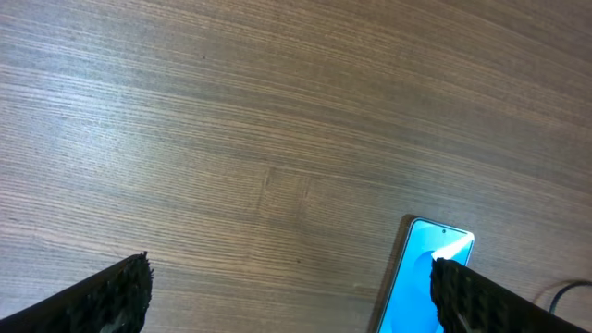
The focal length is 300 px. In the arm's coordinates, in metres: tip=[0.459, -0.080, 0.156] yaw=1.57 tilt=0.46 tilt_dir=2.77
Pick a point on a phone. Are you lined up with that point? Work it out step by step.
Phone: at (437, 240)
Where the gripper would land: (260, 201)
Offset right in the picture ≈ 0.169 m
Offset up in the picture ≈ -0.041 m
Picture right, in the arm's axes = (cos(yaw), sin(yaw)) = (cos(1.57), sin(1.57)) = (0.001, 1.000)
Picture up, in the arm's axes = (-sin(yaw), cos(yaw)) = (-1.000, 0.001)
Move = offset right × picture right + offset up × picture up = 0.169 × (0.001, 1.000) + (-0.041) × (-1.000, 0.001) = (0.041, 0.169) m
Target = tip + move = (0.459, -0.080) + (0.041, 0.169) = (0.500, 0.089) m
Distance to move = √(0.041² + 0.169²) = 0.174 m
Lined up (within 0.02 m)? 0.174 ≥ 0.02, so no
